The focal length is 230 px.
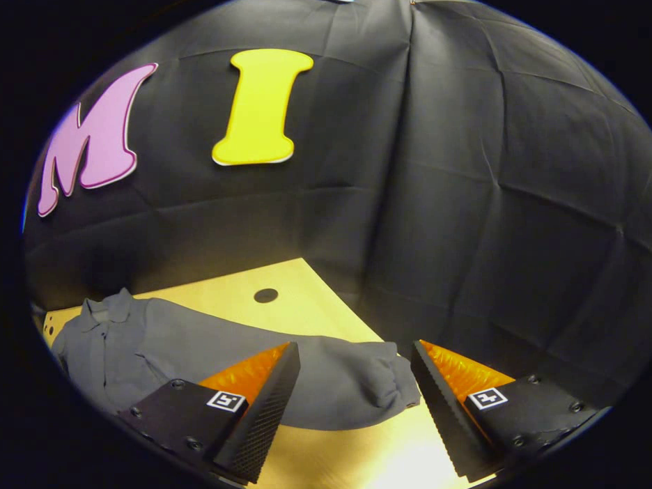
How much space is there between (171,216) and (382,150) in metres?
0.540

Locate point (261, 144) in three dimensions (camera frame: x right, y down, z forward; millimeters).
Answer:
(-137, -232, 406)

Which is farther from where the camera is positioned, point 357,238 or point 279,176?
point 357,238

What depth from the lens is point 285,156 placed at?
44.7 cm

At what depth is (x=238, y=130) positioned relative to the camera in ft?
1.199

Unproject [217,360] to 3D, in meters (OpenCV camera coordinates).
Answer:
(-0.169, 0.193, 0.266)

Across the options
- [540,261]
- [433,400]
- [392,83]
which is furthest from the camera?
[392,83]

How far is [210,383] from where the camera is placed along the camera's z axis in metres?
0.082

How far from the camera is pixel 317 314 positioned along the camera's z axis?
14.62 inches

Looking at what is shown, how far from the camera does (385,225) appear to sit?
0.579m

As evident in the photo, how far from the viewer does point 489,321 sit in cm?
40.5

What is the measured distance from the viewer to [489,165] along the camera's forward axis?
378mm

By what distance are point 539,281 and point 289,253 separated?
0.629 meters

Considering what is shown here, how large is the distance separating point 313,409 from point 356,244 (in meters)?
0.500

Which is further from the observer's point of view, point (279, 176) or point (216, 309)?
point (279, 176)

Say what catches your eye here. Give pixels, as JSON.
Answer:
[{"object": "shirt", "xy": [112, 341]}, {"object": "cuff", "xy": [406, 382]}]

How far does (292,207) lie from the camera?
0.528m

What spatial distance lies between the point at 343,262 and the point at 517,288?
1.549 ft
